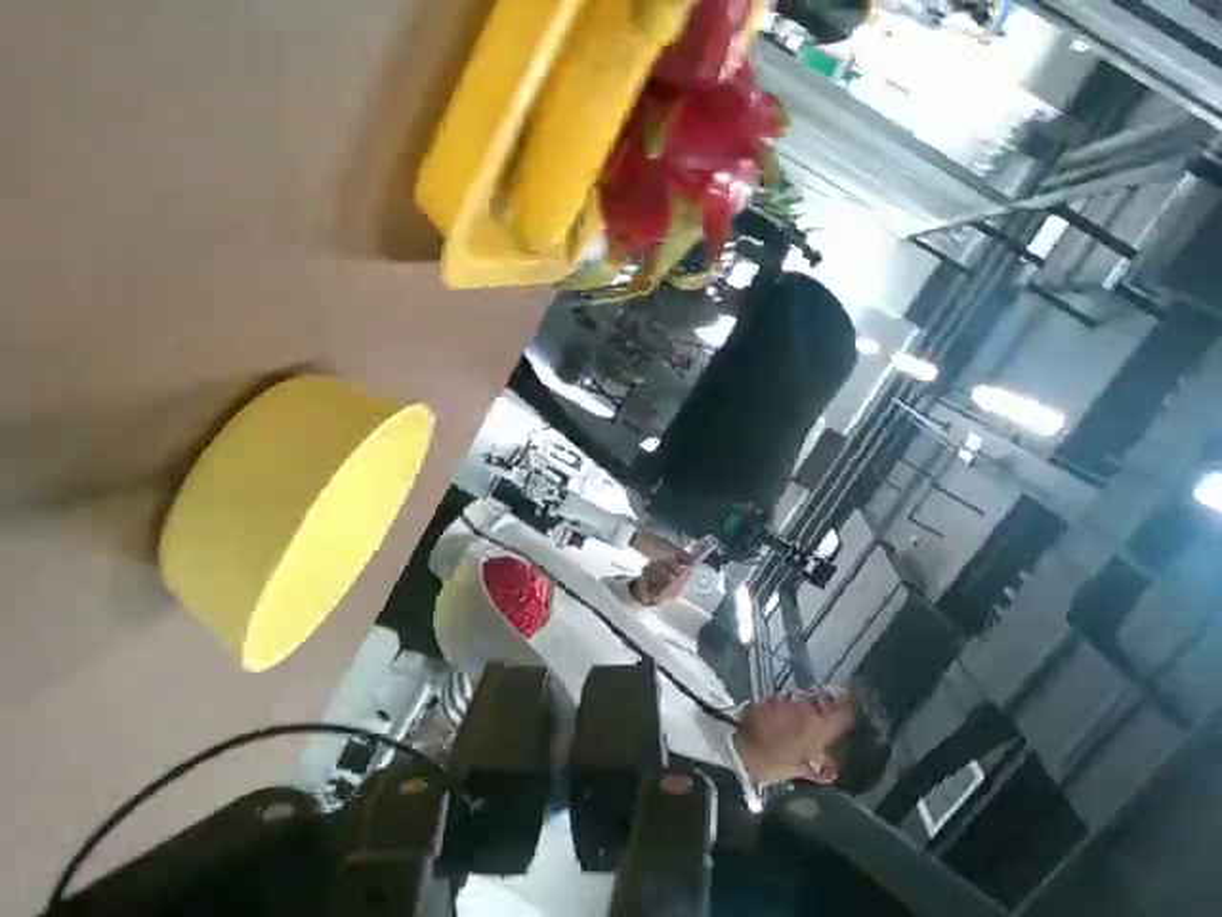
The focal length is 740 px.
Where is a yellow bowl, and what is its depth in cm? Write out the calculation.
Location: (291, 497)
Endpoints: (201, 622), (365, 396)
Span in pixels = √((365 - 201)² + (622 - 396)²) = 279 px
Actual span ≈ 9.6 cm
Distance from the camera = focal length · actual span / span in pixels = 740 · 9.6 / 279 = 25.5 cm
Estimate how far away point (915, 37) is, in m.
5.271
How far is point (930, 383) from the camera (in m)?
6.299
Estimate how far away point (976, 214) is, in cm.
575.5
